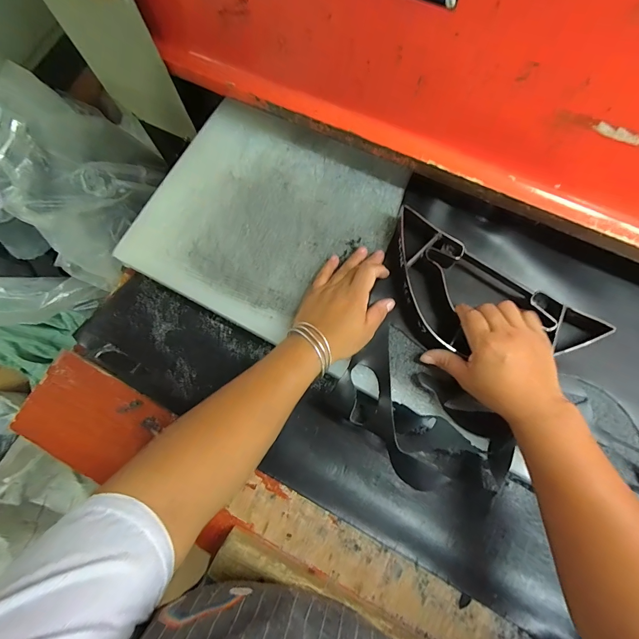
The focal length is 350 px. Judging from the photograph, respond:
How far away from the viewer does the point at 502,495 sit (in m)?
0.407

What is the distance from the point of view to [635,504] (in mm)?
274

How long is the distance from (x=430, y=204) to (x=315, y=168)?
0.168 meters

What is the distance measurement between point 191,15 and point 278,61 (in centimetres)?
12.3

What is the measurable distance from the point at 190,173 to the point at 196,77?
12.6 cm

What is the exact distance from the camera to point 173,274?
0.450m

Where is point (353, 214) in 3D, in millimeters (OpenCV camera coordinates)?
(46, -142, 469)

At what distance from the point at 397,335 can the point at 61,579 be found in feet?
1.176

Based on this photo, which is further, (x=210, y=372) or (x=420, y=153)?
(x=210, y=372)

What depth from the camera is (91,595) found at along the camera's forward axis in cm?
21.2

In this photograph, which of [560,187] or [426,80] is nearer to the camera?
[426,80]

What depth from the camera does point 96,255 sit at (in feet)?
1.640

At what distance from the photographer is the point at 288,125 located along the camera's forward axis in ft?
1.634

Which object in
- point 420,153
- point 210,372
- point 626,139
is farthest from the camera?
point 210,372

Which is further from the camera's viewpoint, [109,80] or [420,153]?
[109,80]

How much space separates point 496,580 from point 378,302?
333 mm

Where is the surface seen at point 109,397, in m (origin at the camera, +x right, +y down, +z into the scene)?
(-0.260, 0.096, 0.428)

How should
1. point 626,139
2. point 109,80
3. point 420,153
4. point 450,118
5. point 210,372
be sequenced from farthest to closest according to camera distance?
1. point 109,80
2. point 210,372
3. point 420,153
4. point 450,118
5. point 626,139

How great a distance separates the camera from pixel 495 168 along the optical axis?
385mm

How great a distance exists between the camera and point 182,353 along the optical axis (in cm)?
45.8

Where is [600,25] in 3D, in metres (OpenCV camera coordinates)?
(0.202, -0.211, 0.249)

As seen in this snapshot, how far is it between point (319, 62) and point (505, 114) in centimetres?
20.4

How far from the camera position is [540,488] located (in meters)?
0.318
